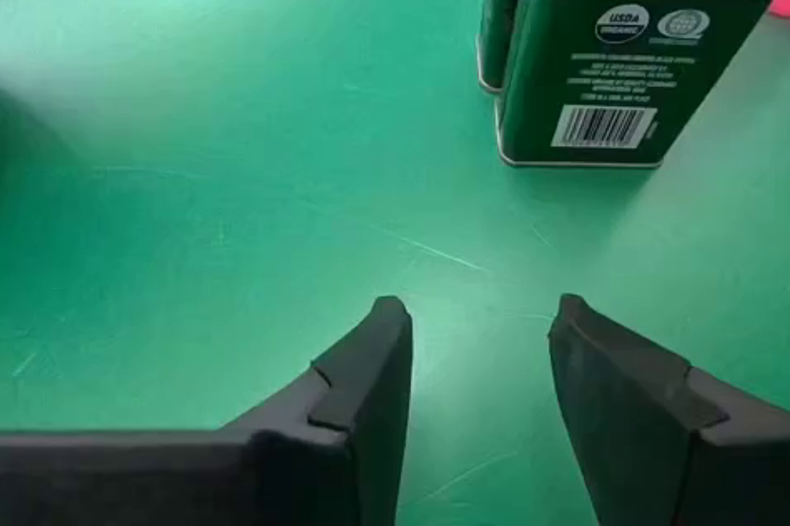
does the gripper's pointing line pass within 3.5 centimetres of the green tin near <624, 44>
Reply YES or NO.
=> NO
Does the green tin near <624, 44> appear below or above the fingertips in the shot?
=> In the shot, the green tin near <624, 44> is above the fingertips.
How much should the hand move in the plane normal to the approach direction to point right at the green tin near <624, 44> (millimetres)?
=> Move the gripper 41 millimetres right and 53 millimetres up.
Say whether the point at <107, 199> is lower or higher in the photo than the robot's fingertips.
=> The point at <107, 199> is higher in the photo.
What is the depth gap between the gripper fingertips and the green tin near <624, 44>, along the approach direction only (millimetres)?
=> 53 millimetres ahead.
